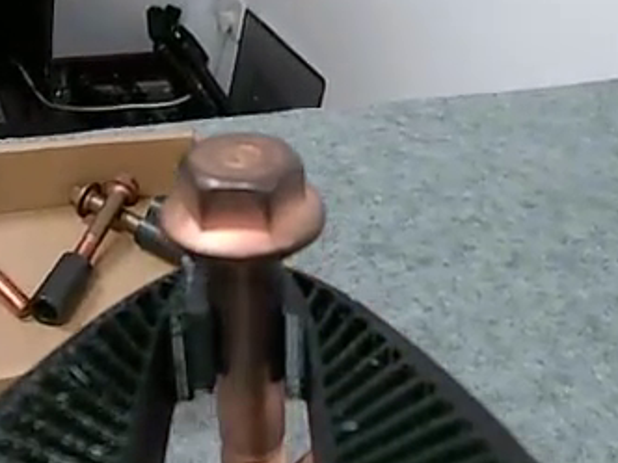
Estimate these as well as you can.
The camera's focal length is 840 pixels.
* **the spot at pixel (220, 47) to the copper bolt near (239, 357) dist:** 71 inches
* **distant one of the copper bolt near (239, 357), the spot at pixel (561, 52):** the spot at pixel (561, 52)
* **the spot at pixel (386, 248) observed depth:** 20 inches
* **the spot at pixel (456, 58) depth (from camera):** 45 inches
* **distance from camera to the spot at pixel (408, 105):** 26 inches
